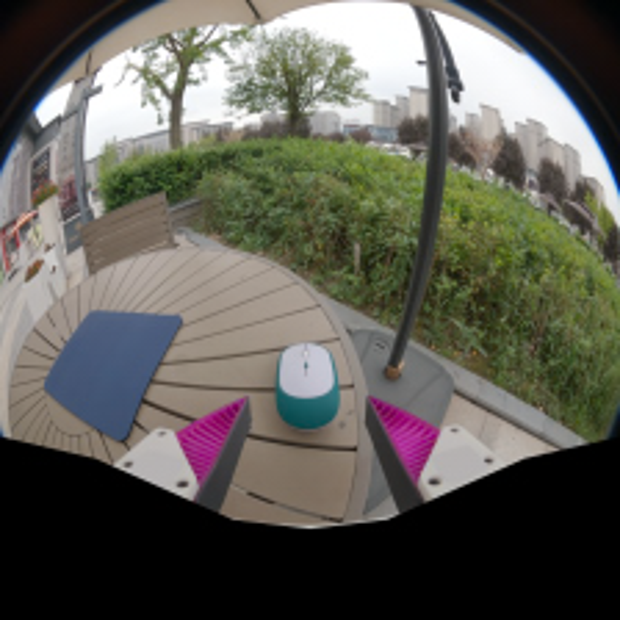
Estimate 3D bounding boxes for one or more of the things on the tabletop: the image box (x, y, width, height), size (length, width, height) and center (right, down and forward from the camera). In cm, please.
1. teal and white mouse: [277, 343, 63, 89]; [9.3, 5.6, 3.2]; [-0.3, 7.3, 22.6] cm

